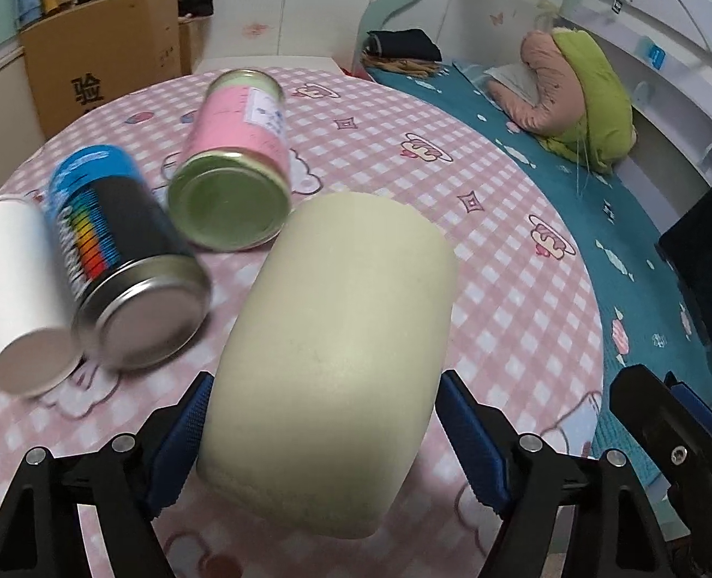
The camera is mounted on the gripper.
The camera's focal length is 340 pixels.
Comparing point (148,46) with point (184,131), the nearer to the camera is point (184,131).
Point (309,483) lies at a distance from point (346,437) of about 1.7 cm.
Of point (309,483) and point (359,40), the lower depth value goes to point (309,483).
Point (346,437) has a depth from the camera of 8.0 cm.
The picture puts point (489,34) at a depth of 132.7 cm.
From where the picture was taken, point (483,120) is about 110.8 cm away.
